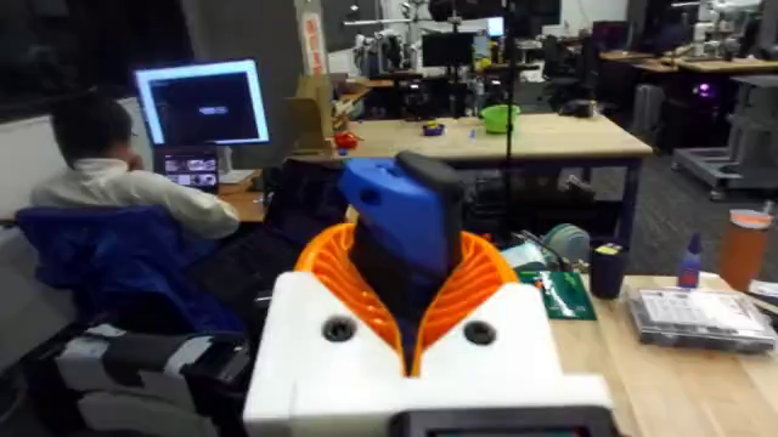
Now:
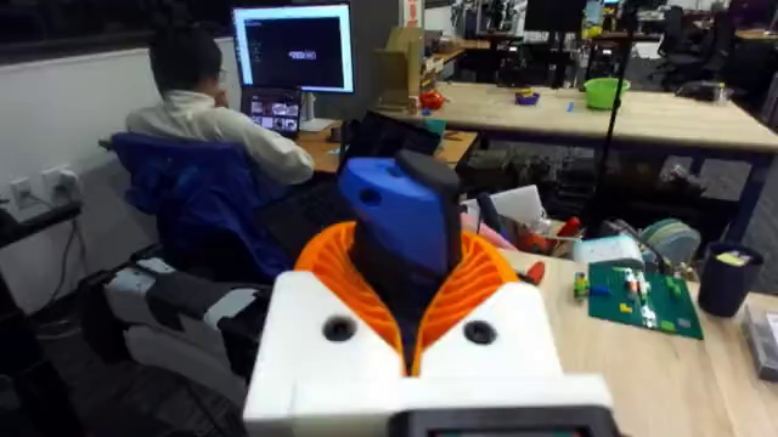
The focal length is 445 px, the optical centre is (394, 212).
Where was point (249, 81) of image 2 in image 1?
[160, 141]
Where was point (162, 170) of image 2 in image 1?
[77, 242]
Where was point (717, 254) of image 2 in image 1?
[596, 247]
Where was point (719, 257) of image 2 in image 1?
[598, 250]
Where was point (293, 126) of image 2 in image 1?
[212, 181]
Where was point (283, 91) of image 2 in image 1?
[198, 147]
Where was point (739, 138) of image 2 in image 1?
[614, 147]
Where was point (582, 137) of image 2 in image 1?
[487, 160]
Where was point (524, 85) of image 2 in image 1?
[429, 117]
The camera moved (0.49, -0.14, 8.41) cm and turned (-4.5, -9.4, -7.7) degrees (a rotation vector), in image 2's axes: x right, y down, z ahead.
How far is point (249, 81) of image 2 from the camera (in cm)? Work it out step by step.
In image 1: (160, 141)
Lens distortion: small
Corrected for the turn = (160, 141) rotated by (4.5, 9.4, 7.7) degrees = (256, 86)
Shift in x = 256 − 249 = 7 px, too small to triangulate
Estimated depth ≈ 212.3 cm
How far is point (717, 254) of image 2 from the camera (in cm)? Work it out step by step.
In image 1: (596, 247)
Lens distortion: small
Corrected for the turn = (596, 247) rotated by (4.5, 9.4, 7.7) degrees = (685, 248)
Shift in x = 685 − 717 = -32 px
Pixels from centre = 685 − 394 = 291 px
Depth = (focal length × move right − pixels from centre × move ahead) ÷ shift = (445 × 0.49 − 291 × 8.41) ÷ (-32) = (218.05 − 2447.31) ÷ (-32) = -2229.26 ÷ (-32) = 69.7 cm
